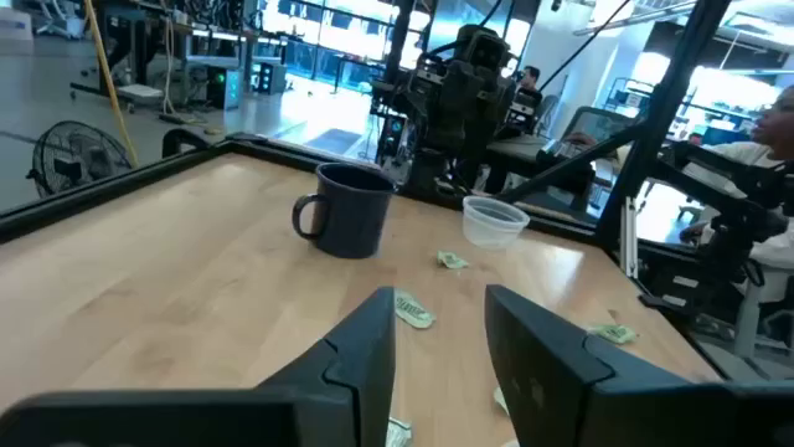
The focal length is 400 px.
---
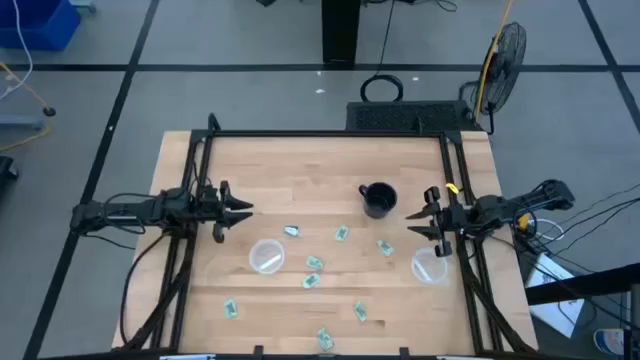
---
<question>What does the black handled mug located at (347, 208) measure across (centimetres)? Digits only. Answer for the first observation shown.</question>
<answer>10.2</answer>
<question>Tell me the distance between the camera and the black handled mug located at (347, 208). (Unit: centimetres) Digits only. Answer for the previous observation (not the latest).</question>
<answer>46.9</answer>
